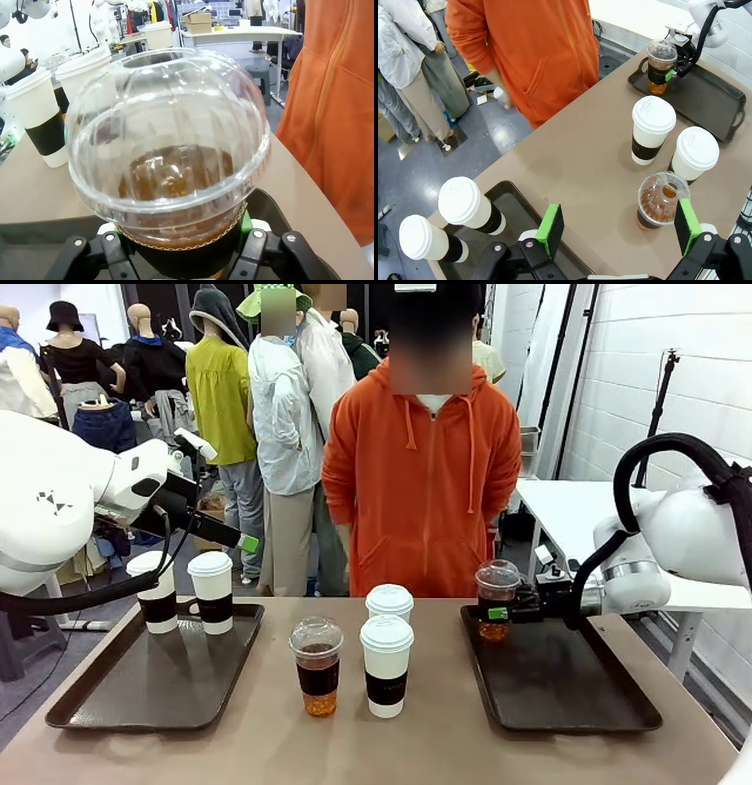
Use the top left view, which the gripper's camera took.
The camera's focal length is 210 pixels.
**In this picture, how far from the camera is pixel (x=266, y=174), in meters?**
Approximately 0.267 m.

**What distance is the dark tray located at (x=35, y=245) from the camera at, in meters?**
Approximately 0.196 m.

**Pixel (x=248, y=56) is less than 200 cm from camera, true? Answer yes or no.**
No.

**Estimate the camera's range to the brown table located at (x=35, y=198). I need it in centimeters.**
Approximately 27.1 cm.

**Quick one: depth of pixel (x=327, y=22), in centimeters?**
Approximately 21.5 cm.

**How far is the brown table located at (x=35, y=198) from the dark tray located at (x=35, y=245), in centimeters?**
Approximately 10.0 cm.

